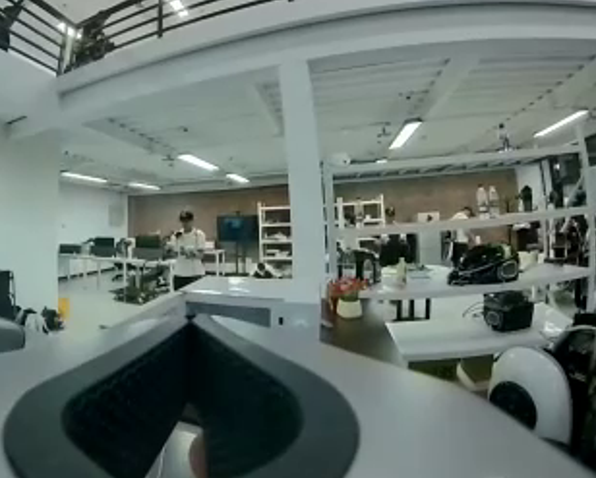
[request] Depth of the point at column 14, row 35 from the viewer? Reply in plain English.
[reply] Measured from the camera, the point at column 14, row 35 is 150.1 centimeters away.
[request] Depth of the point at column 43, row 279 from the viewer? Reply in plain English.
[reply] Measured from the camera, the point at column 43, row 279 is 313.0 centimeters away.
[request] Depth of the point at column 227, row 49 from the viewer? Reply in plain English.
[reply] Measured from the camera, the point at column 227, row 49 is 183.6 centimeters away.
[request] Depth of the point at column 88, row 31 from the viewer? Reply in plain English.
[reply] Measured from the camera, the point at column 88, row 31 is 217.2 centimeters away.
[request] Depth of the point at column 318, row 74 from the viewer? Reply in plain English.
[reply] Measured from the camera, the point at column 318, row 74 is 247.2 centimeters away.
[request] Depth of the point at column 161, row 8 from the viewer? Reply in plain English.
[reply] Measured from the camera, the point at column 161, row 8 is 203.5 centimeters away.
